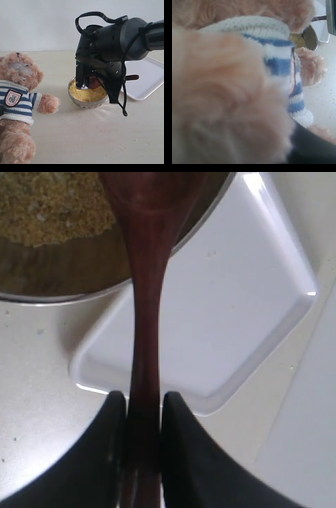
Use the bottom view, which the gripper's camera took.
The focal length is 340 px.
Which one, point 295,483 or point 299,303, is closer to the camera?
point 299,303

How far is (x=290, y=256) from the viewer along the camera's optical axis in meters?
0.325

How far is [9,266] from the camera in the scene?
119 mm

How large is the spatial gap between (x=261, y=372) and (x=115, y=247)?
0.368 meters

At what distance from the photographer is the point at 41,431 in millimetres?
267

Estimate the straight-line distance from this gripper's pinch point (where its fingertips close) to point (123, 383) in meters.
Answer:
0.168

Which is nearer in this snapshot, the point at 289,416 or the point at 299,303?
the point at 299,303

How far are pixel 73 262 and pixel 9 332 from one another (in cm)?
8.5

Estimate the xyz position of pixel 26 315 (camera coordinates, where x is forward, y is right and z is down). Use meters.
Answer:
(0.195, -0.082, -0.014)

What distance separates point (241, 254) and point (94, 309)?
0.133 m

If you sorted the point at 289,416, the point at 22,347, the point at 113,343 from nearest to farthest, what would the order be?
the point at 22,347, the point at 113,343, the point at 289,416

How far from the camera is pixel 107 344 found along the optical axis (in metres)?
0.250

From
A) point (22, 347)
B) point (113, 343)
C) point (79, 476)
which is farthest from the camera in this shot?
point (113, 343)

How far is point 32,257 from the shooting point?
129mm

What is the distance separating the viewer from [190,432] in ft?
0.297

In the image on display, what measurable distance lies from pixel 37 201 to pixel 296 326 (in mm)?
358

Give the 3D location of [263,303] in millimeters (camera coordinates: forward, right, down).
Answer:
(357, 97, -37)

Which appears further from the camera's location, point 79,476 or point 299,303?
point 299,303

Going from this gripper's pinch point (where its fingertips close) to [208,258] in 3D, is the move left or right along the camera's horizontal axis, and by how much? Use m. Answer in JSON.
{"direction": "right", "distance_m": 0.039}

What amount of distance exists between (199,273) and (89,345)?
0.100m

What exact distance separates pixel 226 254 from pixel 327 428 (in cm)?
40.2

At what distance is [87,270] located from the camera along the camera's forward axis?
0.134 m

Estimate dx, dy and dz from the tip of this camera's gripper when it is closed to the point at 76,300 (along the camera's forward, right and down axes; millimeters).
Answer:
(5, -26, -41)

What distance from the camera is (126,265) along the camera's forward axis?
14.0 centimetres

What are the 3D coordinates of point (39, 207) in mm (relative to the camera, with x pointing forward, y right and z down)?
(128, -49, -51)

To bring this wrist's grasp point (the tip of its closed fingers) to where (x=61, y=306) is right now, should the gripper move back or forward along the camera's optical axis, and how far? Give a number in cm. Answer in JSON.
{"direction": "forward", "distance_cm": 8.5}

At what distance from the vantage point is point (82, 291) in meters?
0.127
